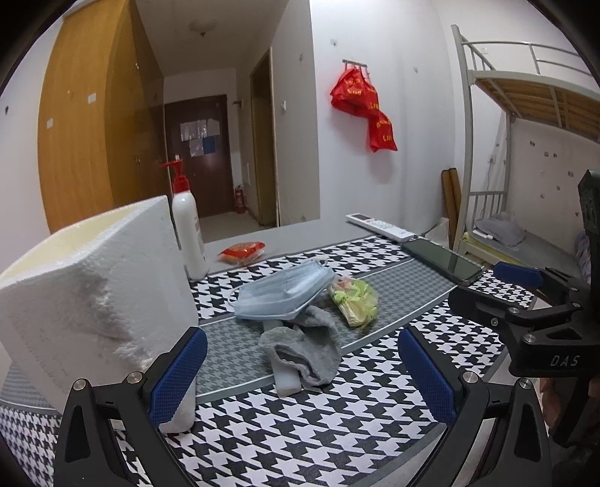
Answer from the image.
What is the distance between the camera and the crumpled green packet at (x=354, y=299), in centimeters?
25.4 cm.
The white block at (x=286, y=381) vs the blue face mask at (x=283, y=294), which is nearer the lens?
The white block.
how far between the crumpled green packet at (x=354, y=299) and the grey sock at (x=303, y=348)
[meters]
0.083 m.
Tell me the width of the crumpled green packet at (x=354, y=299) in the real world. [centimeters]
4.6 cm.
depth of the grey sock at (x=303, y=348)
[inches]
8.3 in.
